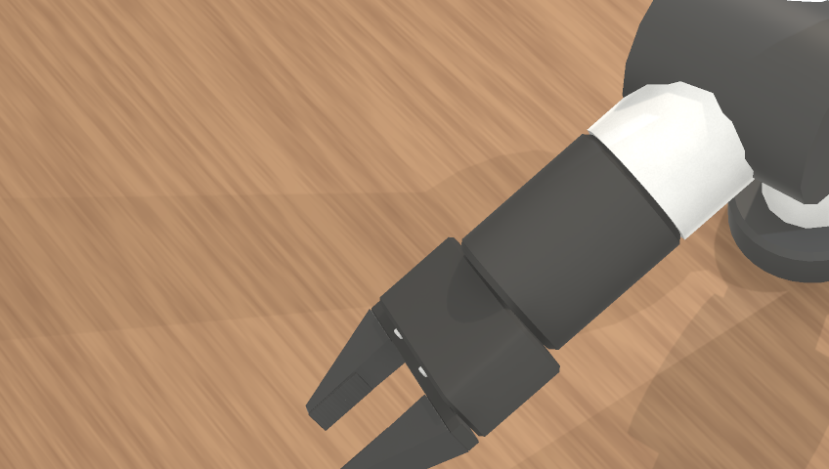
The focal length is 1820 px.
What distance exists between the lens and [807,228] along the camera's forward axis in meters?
1.145

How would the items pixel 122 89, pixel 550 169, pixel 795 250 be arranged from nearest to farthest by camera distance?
pixel 550 169 → pixel 795 250 → pixel 122 89

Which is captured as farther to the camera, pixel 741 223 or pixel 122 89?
pixel 122 89

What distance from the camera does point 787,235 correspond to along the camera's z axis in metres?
1.144

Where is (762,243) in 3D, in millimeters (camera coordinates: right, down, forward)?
(219, 6, 1147)

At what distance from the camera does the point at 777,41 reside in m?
0.719

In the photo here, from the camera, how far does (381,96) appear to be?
4.249 ft

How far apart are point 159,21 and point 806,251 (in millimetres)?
520

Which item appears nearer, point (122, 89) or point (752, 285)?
point (752, 285)

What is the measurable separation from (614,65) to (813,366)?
0.271 meters

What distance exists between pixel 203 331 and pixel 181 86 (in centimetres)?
20.9

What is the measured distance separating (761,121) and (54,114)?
731 mm

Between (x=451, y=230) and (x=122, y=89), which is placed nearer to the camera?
(x=451, y=230)

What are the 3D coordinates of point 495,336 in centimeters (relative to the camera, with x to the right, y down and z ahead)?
(3.2, 4.1, 72.8)

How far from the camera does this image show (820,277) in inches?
45.37

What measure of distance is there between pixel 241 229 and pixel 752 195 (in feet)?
1.138

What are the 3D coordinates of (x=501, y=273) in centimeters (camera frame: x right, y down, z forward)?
(3.5, 1.6, 73.8)

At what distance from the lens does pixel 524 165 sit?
124.5 centimetres

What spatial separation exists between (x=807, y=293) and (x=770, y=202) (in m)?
0.064

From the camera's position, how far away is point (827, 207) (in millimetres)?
1125

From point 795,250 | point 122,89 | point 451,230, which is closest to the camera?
point 795,250

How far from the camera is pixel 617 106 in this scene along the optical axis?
758mm

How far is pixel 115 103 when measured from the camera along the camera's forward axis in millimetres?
1329
